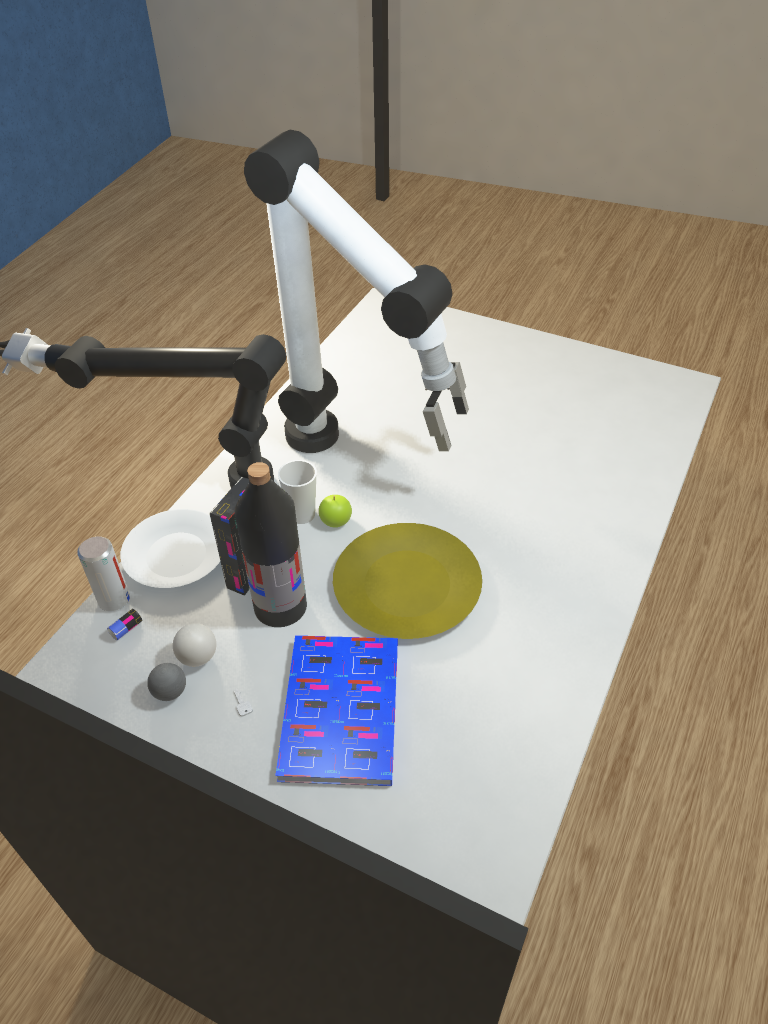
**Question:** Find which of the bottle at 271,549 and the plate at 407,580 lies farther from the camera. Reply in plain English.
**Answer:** The plate is deeper.

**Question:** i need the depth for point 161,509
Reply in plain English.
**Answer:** 2.83 metres.

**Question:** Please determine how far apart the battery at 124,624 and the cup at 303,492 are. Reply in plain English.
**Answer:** Around 0.37 metres.

